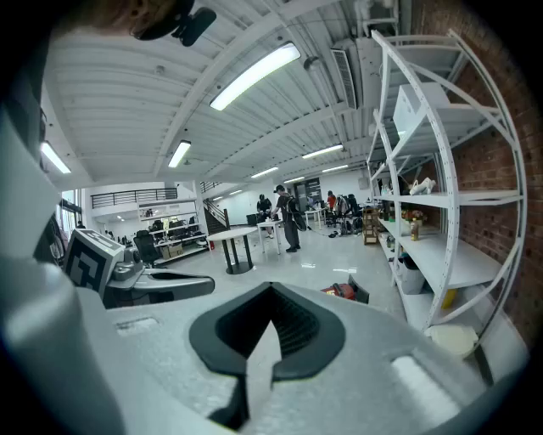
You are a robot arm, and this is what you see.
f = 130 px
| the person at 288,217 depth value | 2.92m |
